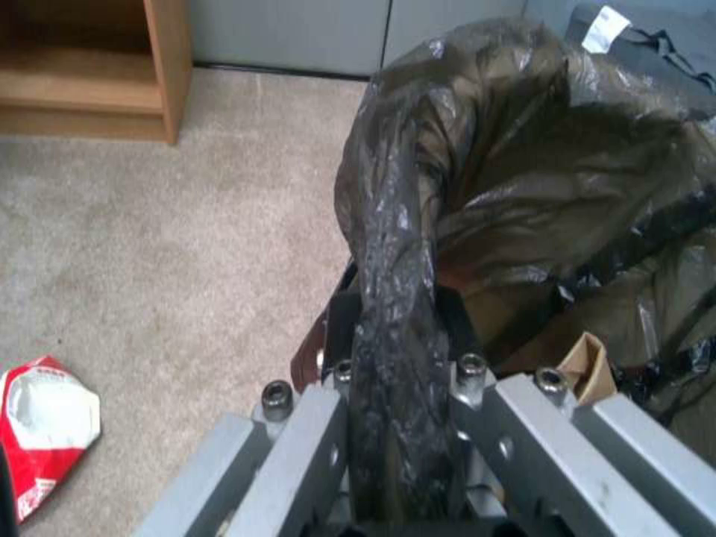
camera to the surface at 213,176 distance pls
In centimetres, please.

83.9 centimetres

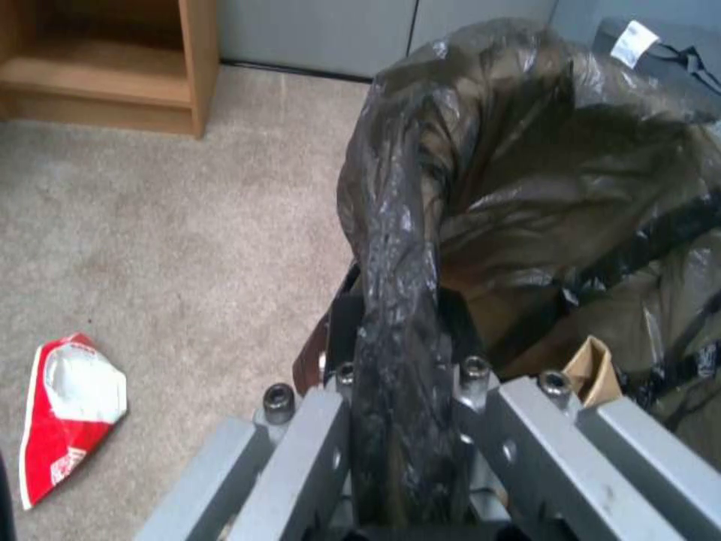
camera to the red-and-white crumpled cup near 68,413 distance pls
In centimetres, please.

46.8 centimetres

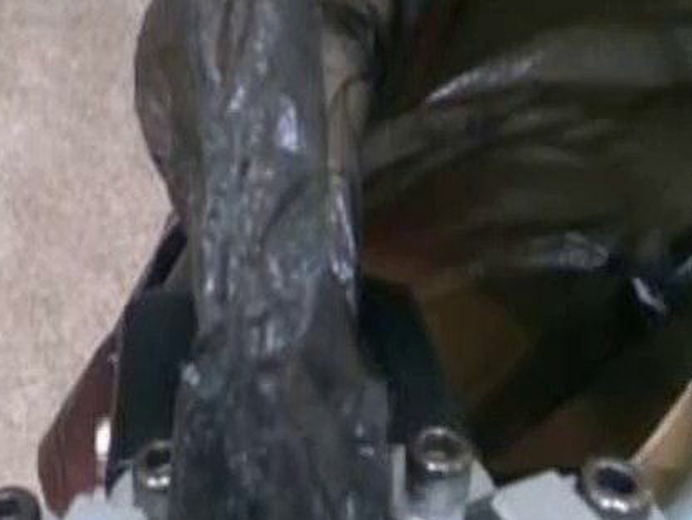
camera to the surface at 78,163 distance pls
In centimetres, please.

79.3 centimetres

